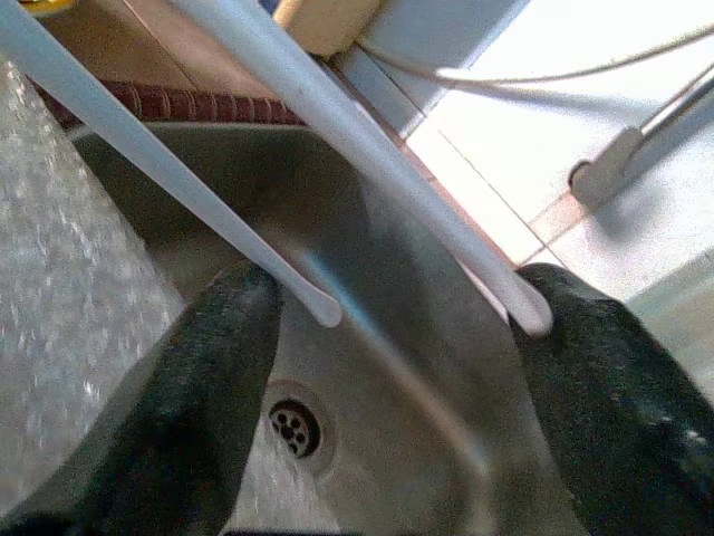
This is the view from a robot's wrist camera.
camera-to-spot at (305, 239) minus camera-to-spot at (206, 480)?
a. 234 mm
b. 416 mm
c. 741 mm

b.

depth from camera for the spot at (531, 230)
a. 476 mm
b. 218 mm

a.

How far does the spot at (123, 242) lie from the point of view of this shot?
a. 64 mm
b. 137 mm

b.

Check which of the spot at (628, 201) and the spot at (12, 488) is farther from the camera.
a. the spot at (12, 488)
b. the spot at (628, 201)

b.

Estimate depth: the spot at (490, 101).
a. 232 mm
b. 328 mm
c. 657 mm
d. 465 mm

d.

